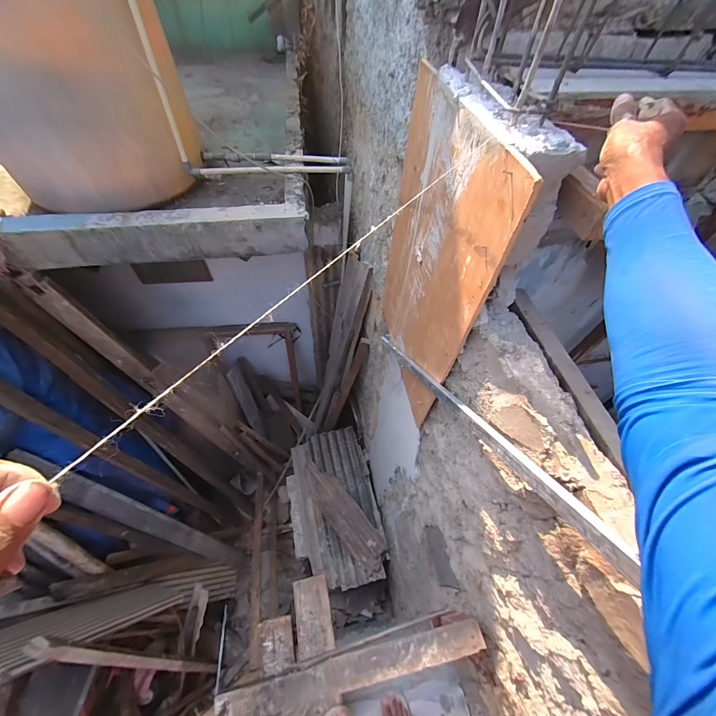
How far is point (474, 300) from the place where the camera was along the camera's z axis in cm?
61.4

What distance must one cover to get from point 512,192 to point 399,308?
697 millimetres

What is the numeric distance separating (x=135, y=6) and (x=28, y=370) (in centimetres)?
148.5

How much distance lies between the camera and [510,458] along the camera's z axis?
534 mm

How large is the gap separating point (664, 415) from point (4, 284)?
6.420ft

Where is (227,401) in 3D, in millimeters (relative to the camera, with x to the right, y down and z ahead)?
(-941, 312, 2228)

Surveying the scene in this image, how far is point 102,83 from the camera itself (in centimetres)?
108.6

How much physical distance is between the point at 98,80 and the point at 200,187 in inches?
19.27

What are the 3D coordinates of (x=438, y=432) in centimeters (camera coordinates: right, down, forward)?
(25.5, 23.7, 97.9)

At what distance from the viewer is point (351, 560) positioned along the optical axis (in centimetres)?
228.0

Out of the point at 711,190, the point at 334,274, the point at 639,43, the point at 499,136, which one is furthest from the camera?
the point at 334,274

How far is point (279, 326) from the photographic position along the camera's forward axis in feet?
8.726

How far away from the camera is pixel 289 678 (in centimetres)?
76.8

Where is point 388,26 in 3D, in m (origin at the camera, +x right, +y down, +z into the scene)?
(0.099, -1.066, 0.992)

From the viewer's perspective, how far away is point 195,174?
56.62 inches

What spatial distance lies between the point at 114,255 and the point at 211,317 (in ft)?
3.674

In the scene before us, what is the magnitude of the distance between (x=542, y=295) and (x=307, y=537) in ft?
7.710

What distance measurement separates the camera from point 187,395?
2.021 m

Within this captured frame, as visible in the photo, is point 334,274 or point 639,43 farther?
point 334,274

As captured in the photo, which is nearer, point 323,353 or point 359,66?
point 359,66

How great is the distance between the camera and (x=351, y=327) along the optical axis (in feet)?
6.334

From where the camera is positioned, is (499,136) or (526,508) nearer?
(499,136)

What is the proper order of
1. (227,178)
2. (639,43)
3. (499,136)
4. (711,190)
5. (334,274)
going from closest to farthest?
(499,136) < (639,43) < (711,190) < (227,178) < (334,274)
